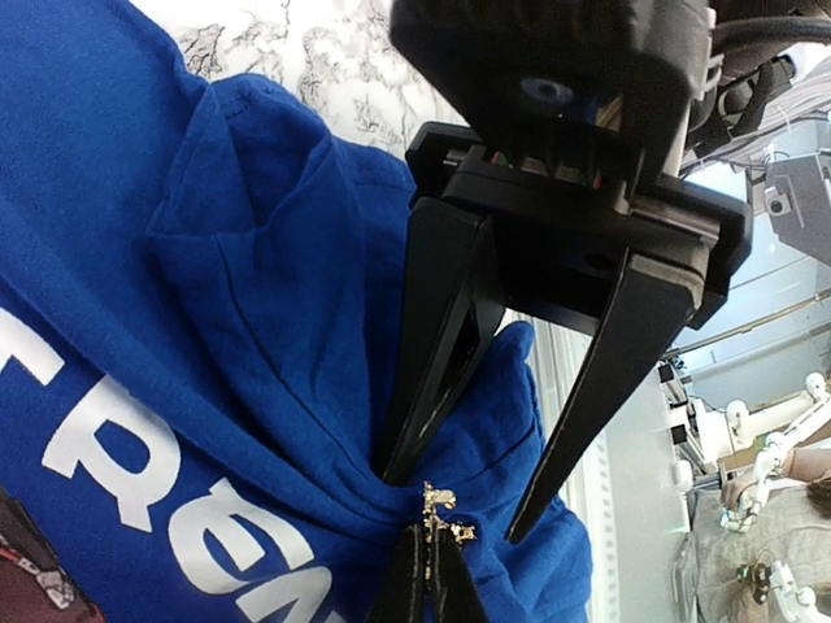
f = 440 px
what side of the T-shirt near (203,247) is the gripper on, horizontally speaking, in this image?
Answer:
Right.
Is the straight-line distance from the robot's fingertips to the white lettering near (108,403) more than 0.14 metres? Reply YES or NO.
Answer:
NO.
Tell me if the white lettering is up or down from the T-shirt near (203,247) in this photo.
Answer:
Down.
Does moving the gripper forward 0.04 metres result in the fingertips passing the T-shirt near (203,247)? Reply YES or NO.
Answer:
YES.
